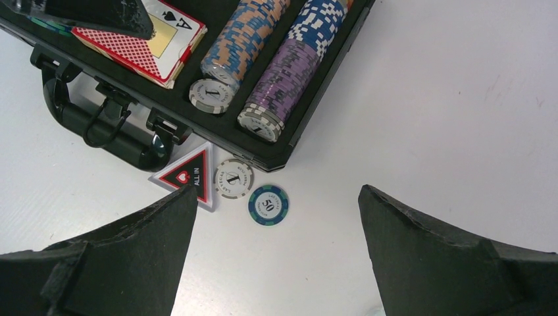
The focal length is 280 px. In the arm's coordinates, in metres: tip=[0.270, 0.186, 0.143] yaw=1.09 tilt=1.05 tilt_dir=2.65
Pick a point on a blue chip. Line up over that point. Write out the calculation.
Blue chip: pixel (268, 203)
Going straight down, the gripper lands at: (274, 195)
Offset right in the image ≈ -0.007 m
Offset up in the image ≈ -0.008 m
Image right, in the arm's axes = (cos(yaw), sin(yaw)) = (cos(1.09), sin(1.09)) = (0.462, 0.887)
Image up, in the arm's axes = (-sin(yaw), cos(yaw)) = (-0.887, 0.462)
Move = offset right · image right + offset up · image up = -0.007 · (0.462, 0.887) + (-0.008) · (-0.887, 0.462) = (0.004, -0.010) m
Goal = tip + move = (0.270, 0.186) + (0.004, -0.010) = (0.274, 0.176) m
Distance to move = √(0.004² + (-0.010)²) = 0.011 m
Lined up before moving (within 0.02 m)? 0.011 < 0.02, so yes
